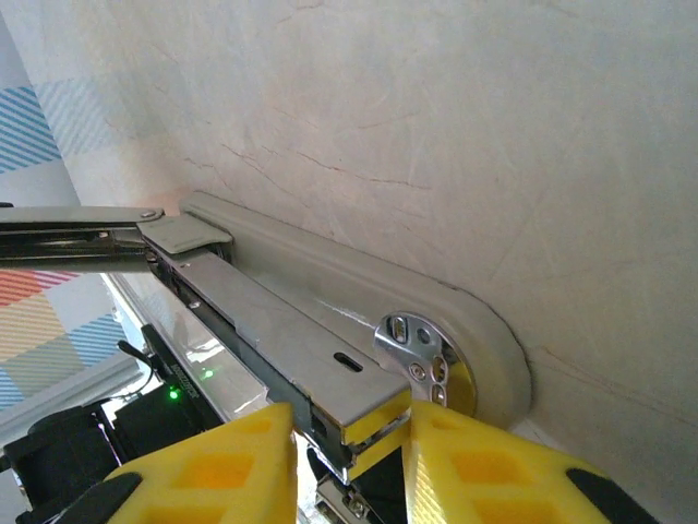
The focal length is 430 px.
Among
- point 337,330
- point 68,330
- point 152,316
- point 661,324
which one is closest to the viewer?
point 661,324

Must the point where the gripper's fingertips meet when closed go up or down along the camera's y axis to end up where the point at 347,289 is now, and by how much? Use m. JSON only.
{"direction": "up", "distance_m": 0.028}

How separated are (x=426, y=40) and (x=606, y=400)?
0.069 meters

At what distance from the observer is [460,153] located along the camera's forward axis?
7.6 cm

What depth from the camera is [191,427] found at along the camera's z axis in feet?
1.295

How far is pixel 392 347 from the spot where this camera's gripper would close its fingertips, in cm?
2.0

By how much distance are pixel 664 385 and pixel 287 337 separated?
0.072 meters

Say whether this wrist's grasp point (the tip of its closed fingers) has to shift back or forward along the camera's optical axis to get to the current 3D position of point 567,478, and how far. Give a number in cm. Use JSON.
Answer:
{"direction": "back", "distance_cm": 3.3}

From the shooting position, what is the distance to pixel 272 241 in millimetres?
131

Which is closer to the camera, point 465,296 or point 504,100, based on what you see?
point 504,100

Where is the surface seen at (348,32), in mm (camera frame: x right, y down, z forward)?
(1, -45, 83)

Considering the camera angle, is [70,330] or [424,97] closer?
[424,97]

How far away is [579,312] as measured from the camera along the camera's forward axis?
7.1 cm

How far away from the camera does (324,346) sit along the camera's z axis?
0.097m

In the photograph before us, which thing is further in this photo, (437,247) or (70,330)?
(70,330)

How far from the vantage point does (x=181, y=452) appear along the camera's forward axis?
2.72 inches

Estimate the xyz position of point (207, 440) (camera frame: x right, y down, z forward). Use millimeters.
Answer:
(-23, 30, 72)

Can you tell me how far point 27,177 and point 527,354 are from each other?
1.987ft

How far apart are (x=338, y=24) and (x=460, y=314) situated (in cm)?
6.3

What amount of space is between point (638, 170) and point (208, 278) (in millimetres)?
108

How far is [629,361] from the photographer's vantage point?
6.8cm

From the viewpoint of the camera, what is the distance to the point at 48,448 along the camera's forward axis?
0.334 metres

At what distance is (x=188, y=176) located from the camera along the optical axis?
184 mm

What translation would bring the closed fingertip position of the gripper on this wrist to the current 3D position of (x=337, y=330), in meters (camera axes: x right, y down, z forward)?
(-0.003, -0.016, 0.028)

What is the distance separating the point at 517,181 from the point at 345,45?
4.4 centimetres

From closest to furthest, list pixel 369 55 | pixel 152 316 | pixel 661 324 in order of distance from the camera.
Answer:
1. pixel 661 324
2. pixel 369 55
3. pixel 152 316

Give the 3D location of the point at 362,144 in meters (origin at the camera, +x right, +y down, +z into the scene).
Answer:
(0.004, -0.026, 0.094)
